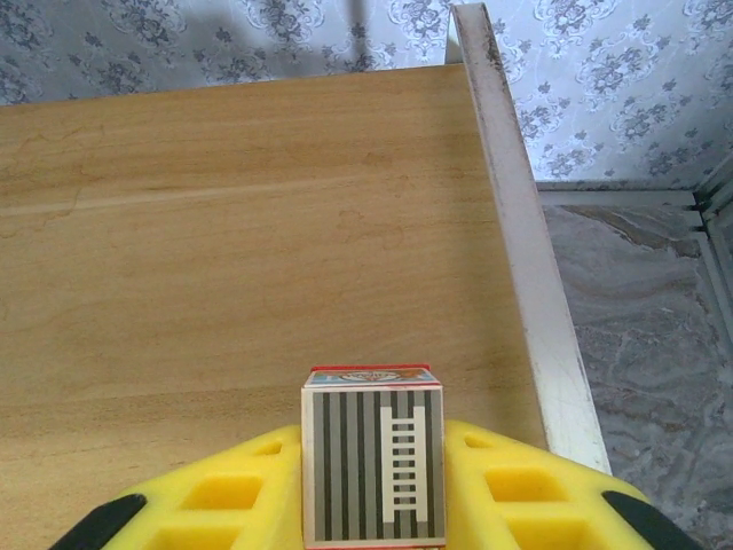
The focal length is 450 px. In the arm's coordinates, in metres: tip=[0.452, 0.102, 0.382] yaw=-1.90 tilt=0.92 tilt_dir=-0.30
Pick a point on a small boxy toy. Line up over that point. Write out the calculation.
Small boxy toy: at (372, 476)
Going straight down, the gripper lands at: (373, 444)
Gap right in the picture ≈ 0.000 m
Gap up in the picture ≈ -0.007 m
Picture right, in the arm's axes = (cos(yaw), sin(yaw)) = (cos(-1.90), sin(-1.90)) = (-0.323, -0.946)
Picture up, in the arm's axes = (-sin(yaw), cos(yaw)) = (0.946, -0.323)
Move = gap right · picture right + gap up · picture up = 0.000 · (-0.323, -0.946) + (-0.007) · (0.946, -0.323) = (-0.007, 0.002) m
New position = tip + move = (0.452, 0.102) + (-0.007, 0.002) = (0.445, 0.104) m
Distance to move = √((-0.007)² + 0.002²) = 0.007 m
Lined up before moving (within 0.02 m)? 0.007 < 0.02, so yes
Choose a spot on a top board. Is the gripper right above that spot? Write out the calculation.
Top board: at (229, 229)
Going straight down, the gripper lands at: (373, 444)
Gap right in the picture ≈ -0.048 m
Gap up in the picture ≈ 0.072 m
Picture right, in the arm's axes = (cos(yaw), sin(yaw)) = (cos(-1.90), sin(-1.90)) = (-0.323, -0.946)
Picture up, in the arm's axes = (-sin(yaw), cos(yaw)) = (0.946, -0.323)
Move = gap right · picture right + gap up · picture up = -0.048 · (-0.323, -0.946) + 0.072 · (0.946, -0.323) = (0.084, 0.022) m
New position = tip + move = (0.452, 0.102) + (0.084, 0.022) = (0.536, 0.124) m
Distance to move = √(0.084² + 0.022²) = 0.087 m
Lined up (within 0.02 m)? 0.087 ≥ 0.02, so no
